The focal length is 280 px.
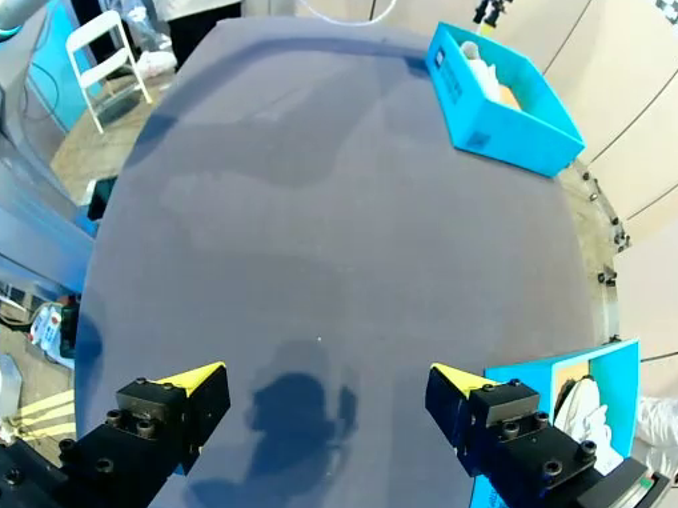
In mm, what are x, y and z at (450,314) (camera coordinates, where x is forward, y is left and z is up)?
(378, -163, -85)

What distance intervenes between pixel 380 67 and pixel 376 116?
0.211 m

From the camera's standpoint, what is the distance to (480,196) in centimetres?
46.3

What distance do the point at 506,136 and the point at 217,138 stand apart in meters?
0.544

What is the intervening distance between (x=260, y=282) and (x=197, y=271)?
3.69 inches

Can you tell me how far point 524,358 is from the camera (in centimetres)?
36.5

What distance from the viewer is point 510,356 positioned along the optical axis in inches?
14.33

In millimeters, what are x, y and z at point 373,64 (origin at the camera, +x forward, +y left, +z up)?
(583, -90, 473)

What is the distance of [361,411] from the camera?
1.042ft

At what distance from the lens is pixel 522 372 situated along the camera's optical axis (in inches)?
10.59

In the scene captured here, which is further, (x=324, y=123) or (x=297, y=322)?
(x=324, y=123)

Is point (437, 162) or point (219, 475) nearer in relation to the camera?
point (219, 475)

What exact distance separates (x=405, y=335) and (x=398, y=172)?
0.870ft

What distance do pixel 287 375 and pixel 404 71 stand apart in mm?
707

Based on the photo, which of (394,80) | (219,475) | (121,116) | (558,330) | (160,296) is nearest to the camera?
(219,475)

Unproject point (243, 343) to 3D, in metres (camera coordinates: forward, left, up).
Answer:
(0.332, 0.123, -0.114)

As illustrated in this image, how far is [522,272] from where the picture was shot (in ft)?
1.375

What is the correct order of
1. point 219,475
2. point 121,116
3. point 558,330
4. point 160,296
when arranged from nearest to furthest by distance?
point 219,475 < point 160,296 < point 558,330 < point 121,116

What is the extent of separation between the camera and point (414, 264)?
398 millimetres

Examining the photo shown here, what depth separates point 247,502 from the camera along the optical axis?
0.249m

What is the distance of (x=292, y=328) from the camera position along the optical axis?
1.137ft

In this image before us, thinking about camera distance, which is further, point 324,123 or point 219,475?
point 324,123

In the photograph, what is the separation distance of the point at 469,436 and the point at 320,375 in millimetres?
281
